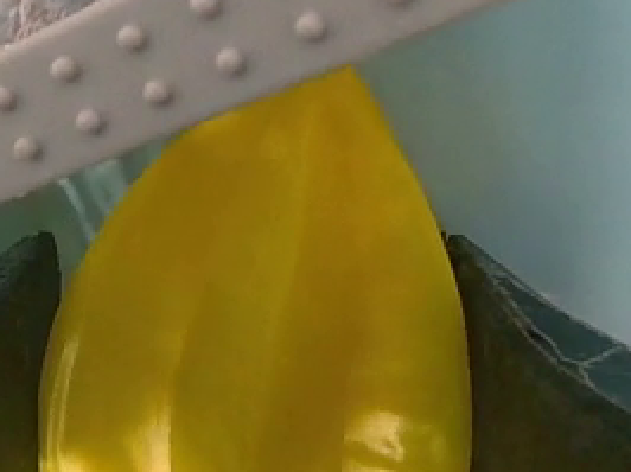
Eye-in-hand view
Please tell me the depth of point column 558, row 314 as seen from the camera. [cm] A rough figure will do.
11 cm
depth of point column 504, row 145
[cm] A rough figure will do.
15 cm
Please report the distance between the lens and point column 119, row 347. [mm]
120 mm
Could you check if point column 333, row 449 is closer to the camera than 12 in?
yes
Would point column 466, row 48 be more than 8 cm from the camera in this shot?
yes
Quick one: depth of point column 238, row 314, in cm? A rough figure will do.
12 cm
